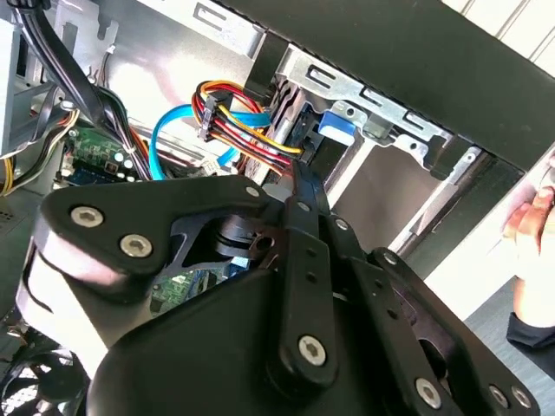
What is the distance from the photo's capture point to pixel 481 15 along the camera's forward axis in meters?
0.27

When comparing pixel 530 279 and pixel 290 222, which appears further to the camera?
pixel 530 279

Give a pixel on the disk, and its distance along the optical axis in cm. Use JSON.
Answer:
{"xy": [305, 130], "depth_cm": 16.7}

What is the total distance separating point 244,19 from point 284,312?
105 mm

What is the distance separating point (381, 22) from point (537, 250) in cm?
33.9

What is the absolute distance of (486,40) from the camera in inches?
4.94

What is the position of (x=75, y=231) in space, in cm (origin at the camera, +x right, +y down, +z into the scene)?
(-3.9, 0.5, 6.7)

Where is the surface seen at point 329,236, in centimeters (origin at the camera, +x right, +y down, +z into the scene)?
(1.8, 1.0, 11.7)

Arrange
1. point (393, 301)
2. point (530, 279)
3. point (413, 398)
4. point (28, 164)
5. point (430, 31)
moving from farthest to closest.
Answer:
1. point (530, 279)
2. point (28, 164)
3. point (430, 31)
4. point (393, 301)
5. point (413, 398)

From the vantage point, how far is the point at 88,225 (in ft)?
0.23

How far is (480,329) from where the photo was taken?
1.72 meters

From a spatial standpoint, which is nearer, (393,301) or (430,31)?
(393,301)

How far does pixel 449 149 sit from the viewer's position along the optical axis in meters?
0.15

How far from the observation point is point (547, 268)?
0.35 meters

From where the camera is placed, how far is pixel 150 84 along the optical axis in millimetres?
298

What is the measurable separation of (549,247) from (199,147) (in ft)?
1.16

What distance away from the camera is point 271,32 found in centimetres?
12.6

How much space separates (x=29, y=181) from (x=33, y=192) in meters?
0.03
